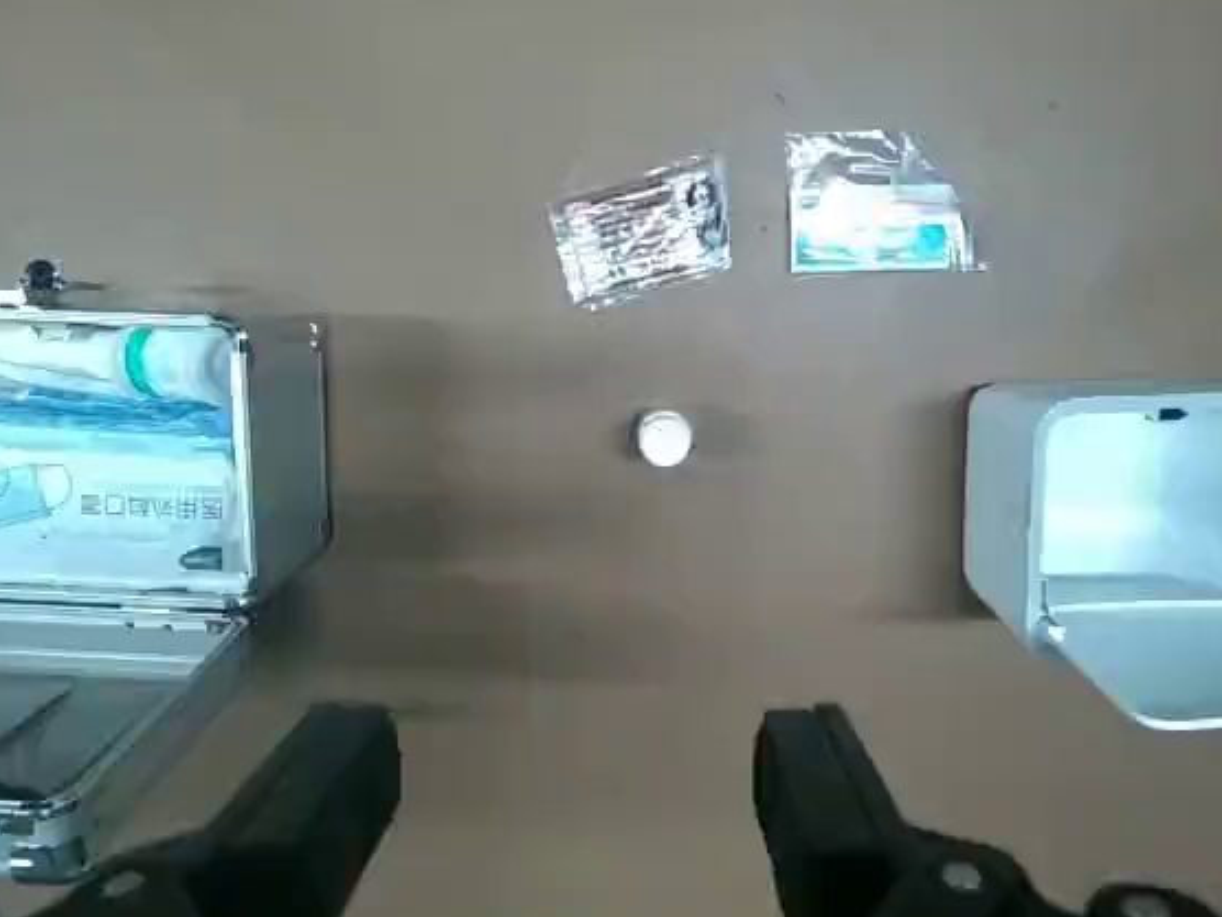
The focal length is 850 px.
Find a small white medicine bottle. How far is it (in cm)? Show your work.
Position in the image: (667, 436)
Edge pixels: (660, 410), (660, 467)
Span in the image = 467 - 410 = 57 px
True span ≈ 3.6 cm
Depth = focal length × true span / span in the image = 850 × 3.6 / 57 = 53.7 cm
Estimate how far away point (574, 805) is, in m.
0.614
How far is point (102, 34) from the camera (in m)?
0.524
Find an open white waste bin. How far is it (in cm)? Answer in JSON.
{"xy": [1152, 557], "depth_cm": 55.9}
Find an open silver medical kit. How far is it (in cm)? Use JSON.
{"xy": [273, 451], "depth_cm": 48.9}
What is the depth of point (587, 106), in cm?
52.6
